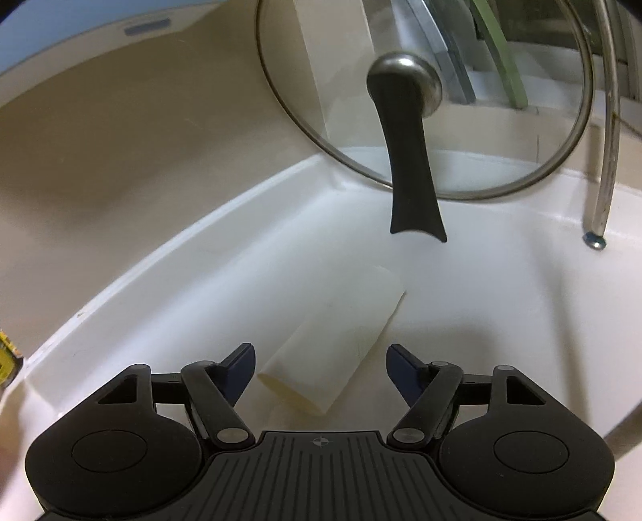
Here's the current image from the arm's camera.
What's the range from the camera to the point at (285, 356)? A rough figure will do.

It's roughly 17cm from the lens.

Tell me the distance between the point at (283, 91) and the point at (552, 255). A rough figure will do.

36cm or so.

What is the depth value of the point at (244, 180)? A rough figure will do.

The camera is 33cm from the point at (244, 180).

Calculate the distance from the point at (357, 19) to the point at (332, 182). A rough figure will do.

Around 24cm, point to point.

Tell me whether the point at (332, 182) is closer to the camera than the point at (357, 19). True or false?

false

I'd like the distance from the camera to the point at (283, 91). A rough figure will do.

I'd say 32cm.

